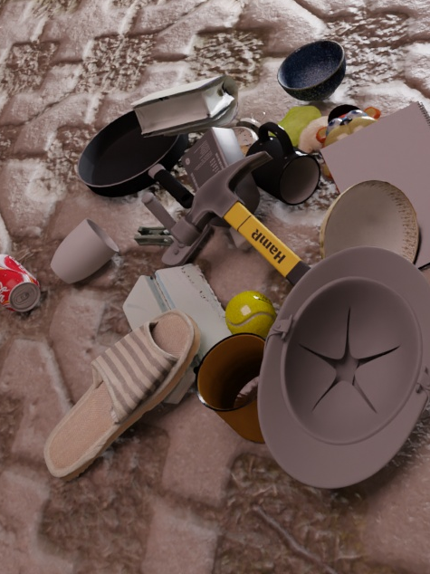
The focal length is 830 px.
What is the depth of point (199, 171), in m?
1.183
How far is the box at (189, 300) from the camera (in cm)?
112.5
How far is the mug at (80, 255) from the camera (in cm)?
130.2
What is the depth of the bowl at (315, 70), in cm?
133.4
